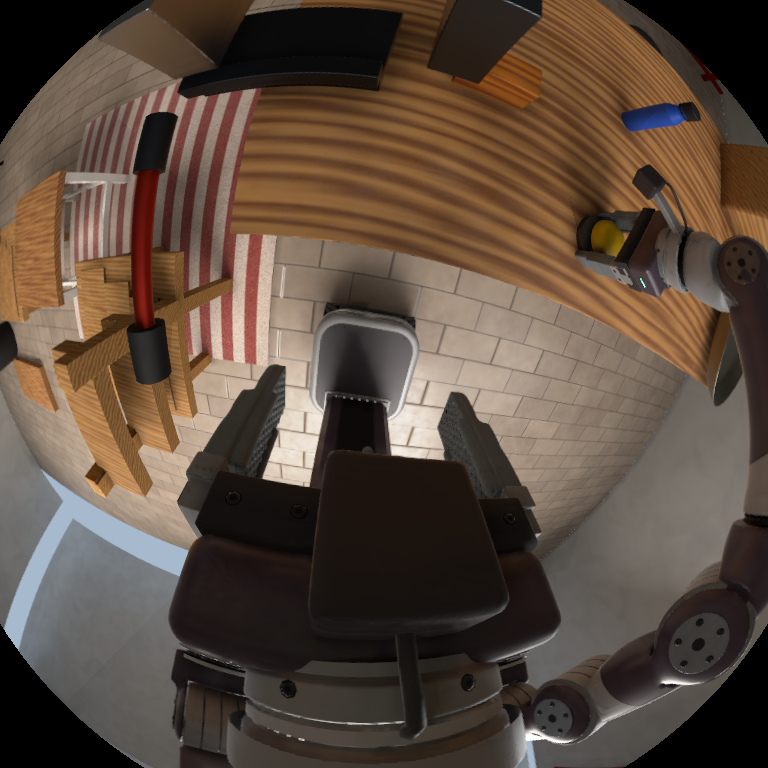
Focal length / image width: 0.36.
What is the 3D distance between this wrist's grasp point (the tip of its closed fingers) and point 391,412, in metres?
0.992

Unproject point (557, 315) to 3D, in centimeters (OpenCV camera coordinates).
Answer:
(91.2, -36.0, 120.4)

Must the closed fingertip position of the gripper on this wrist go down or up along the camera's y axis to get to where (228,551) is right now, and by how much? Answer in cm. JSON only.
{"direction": "down", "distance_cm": 2.8}

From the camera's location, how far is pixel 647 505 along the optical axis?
5.512ft

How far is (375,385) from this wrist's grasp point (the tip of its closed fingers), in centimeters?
91.6

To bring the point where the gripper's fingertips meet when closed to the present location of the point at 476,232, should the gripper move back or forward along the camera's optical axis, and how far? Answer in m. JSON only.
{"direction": "forward", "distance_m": 0.110}

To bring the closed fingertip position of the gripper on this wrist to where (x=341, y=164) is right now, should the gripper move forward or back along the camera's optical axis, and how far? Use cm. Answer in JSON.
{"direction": "forward", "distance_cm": 6.6}

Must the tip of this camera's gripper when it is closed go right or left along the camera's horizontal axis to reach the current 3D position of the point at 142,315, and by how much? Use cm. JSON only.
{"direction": "left", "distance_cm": 23.3}

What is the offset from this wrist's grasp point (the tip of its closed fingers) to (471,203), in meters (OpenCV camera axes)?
(0.109, -0.213, 0.093)

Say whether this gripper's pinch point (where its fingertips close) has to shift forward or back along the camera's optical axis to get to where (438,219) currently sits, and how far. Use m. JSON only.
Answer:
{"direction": "forward", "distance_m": 0.103}

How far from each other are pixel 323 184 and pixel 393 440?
1.427 meters

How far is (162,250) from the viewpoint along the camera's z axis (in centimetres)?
88.1

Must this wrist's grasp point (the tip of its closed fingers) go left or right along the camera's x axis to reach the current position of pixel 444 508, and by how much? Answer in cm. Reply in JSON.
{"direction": "right", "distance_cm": 2.1}

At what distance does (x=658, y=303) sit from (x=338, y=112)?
0.591m

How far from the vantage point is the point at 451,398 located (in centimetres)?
15.5

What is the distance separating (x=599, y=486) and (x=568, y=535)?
110.8 cm

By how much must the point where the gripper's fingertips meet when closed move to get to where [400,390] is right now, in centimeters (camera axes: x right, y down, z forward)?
(7.6, 1.7, 93.4)

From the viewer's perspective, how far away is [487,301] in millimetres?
1165

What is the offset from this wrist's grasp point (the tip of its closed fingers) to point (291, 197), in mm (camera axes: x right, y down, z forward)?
(-91, -213, 81)

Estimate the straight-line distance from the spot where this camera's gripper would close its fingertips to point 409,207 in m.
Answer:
0.225
